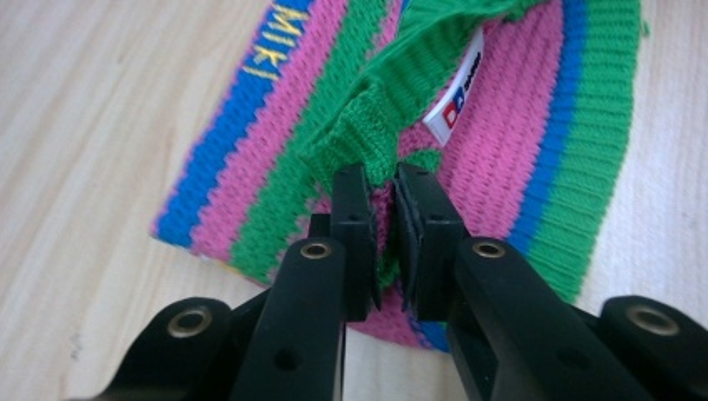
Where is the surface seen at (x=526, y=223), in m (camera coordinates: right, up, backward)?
(0.054, -0.007, -0.112)

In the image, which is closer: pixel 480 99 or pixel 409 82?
pixel 409 82

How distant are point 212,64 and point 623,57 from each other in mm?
176

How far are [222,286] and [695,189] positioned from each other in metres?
0.156

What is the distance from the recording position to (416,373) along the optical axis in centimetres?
10.8

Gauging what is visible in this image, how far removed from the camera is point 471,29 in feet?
0.403

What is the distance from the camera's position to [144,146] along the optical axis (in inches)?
7.00

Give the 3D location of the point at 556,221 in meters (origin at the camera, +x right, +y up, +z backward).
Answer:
(0.063, -0.007, -0.111)

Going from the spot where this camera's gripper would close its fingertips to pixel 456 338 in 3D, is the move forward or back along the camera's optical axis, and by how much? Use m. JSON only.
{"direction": "back", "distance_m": 0.039}

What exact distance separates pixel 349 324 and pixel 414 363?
0.023 meters

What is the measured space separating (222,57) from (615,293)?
19.0cm

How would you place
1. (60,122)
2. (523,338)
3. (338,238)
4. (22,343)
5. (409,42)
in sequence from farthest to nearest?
(60,122)
(22,343)
(409,42)
(338,238)
(523,338)

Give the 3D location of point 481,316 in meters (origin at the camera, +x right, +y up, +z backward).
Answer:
(0.022, -0.020, -0.061)

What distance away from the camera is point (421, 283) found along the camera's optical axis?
0.078 metres

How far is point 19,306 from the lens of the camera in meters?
0.165

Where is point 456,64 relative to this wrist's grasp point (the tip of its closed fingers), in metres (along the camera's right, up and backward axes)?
(0.024, 0.052, -0.008)

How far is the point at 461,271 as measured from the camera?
69 millimetres

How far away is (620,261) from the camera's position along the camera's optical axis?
103 millimetres

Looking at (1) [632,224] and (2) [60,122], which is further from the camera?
(2) [60,122]

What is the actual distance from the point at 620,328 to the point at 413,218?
42 millimetres

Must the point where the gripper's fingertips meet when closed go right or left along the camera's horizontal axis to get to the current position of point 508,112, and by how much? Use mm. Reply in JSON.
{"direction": "right", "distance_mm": 44}

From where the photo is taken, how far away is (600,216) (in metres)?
0.108

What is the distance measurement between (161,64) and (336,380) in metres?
0.205

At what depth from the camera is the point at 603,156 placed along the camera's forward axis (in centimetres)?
11.4

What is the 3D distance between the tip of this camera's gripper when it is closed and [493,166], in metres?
0.038

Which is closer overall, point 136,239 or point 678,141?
point 678,141

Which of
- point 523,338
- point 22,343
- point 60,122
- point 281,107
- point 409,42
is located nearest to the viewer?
point 523,338
